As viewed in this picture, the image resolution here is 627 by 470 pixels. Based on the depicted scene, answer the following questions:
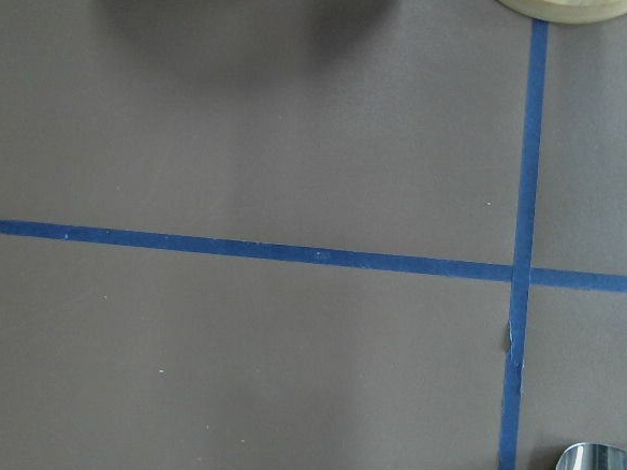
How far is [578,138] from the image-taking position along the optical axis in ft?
0.986

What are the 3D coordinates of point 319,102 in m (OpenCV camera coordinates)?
(0.004, -0.084, 0.315)

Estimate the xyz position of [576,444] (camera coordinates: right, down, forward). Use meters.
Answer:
(0.153, 0.122, 0.287)

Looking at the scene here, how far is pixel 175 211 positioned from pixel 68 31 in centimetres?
14.3

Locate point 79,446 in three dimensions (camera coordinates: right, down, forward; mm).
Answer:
(-148, 134, 312)

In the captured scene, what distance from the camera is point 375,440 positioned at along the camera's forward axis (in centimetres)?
29.8

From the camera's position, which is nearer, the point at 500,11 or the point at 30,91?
the point at 500,11

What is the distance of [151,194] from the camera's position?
0.320 metres

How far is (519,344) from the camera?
0.968 feet

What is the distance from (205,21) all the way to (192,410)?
0.817 feet

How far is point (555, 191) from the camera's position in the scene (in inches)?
11.79

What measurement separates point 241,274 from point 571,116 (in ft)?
0.736

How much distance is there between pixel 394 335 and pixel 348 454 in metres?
0.077

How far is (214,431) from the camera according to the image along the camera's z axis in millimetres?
306

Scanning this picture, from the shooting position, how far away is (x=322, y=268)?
30.8 cm

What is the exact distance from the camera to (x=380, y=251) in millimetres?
306

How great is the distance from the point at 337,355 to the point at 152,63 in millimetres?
222

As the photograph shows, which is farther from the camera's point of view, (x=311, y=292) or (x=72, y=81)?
(x=72, y=81)

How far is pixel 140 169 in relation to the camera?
1.055 ft

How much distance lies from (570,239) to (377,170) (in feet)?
0.402

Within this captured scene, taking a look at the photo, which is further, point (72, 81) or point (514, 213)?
point (72, 81)
